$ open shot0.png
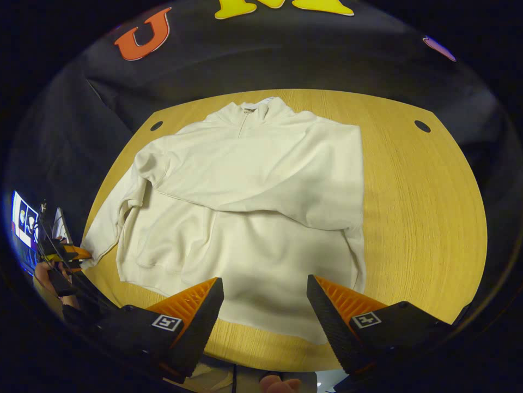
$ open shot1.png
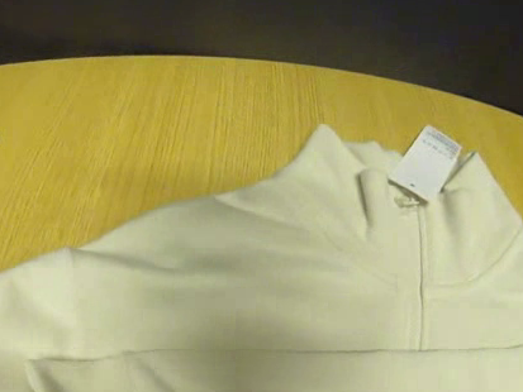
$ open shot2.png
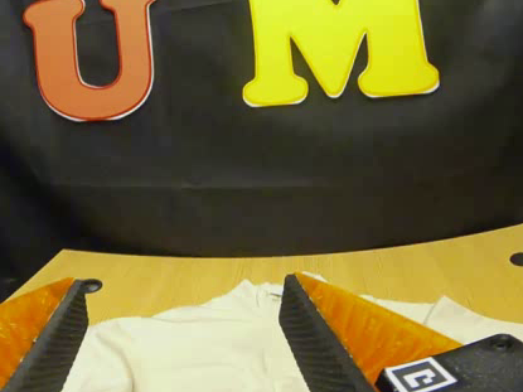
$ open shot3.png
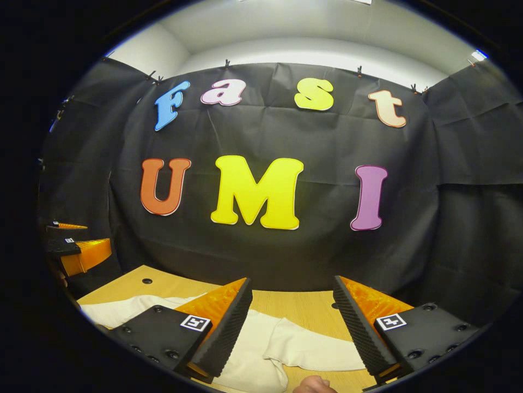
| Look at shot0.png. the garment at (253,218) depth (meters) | 0.25 |
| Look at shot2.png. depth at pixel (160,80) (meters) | 0.67 |
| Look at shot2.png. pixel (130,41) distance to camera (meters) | 0.64 |
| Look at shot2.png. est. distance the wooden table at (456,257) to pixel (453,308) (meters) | 0.18 |
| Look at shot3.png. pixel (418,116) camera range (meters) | 0.58 |
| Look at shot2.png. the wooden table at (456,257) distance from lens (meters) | 0.70 |
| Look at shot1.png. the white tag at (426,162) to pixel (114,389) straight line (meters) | 0.30 |
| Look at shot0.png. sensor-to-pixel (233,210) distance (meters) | 0.24 |
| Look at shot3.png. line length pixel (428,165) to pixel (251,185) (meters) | 0.91 |
